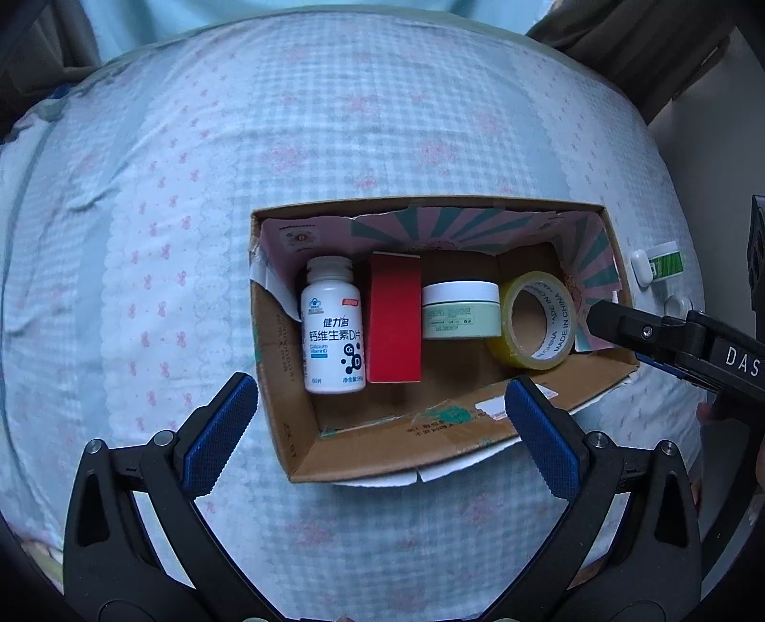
Query: Would light from a torch held at the white lid have to travel left or right across the picture to reach the white plastic vitamin bottle at 334,330?
Result: left
Query: To carry the white lid over to the white plastic vitamin bottle at 334,330, should the arm head toward the left side of the frame?
Result: yes
